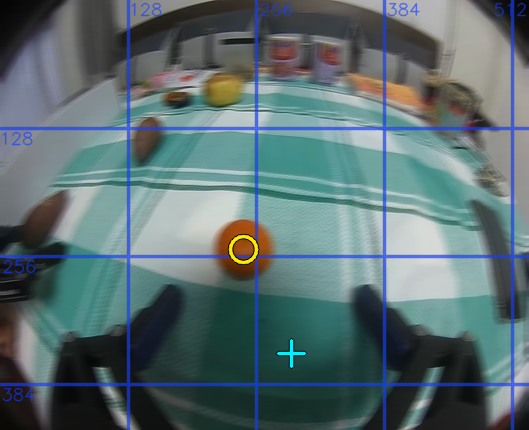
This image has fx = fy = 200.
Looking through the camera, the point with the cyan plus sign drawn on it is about 0.090 m away.
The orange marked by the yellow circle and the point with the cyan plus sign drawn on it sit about 0.060 m from each other.
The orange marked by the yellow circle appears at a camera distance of 0.102 m.
